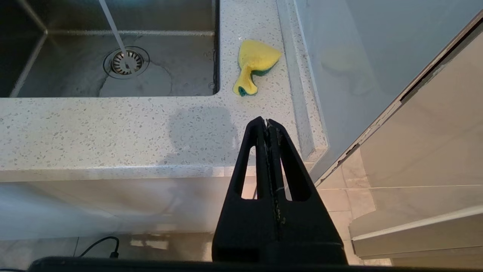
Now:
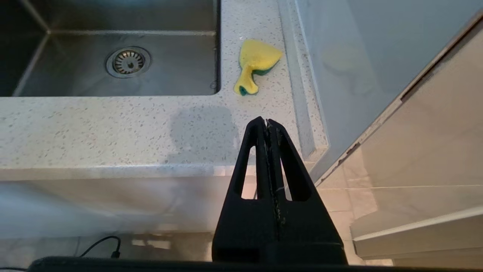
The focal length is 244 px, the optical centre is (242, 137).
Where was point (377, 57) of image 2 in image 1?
[377, 58]
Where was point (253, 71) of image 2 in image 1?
[252, 72]
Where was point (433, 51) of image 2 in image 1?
[433, 53]
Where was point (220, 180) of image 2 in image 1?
[219, 180]
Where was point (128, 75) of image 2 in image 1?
[127, 75]
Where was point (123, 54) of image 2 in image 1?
[122, 54]
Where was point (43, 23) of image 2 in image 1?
[41, 24]
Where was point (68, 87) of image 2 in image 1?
[66, 87]
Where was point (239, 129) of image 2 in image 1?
[239, 130]
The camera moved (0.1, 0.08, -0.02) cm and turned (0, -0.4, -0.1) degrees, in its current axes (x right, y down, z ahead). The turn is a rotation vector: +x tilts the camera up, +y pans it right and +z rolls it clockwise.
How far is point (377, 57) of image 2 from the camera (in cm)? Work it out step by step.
Match in image 1: (377, 58)
Lens distortion: small
Without the rotation = (377, 58) rotated by (0, 0.4, 0.1) degrees = (379, 58)
Parallax in x = 379 - 377 = 2 px, too small to triangulate
Depth ≈ 17.5 cm
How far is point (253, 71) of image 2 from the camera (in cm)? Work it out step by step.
Match in image 1: (252, 72)
Lens distortion: small
Without the rotation = (252, 72) rotated by (0, 0.4, 0.1) degrees = (254, 72)
Parallax in x = 254 - 253 = 1 px, too small to triangulate
Depth ≈ 33.3 cm
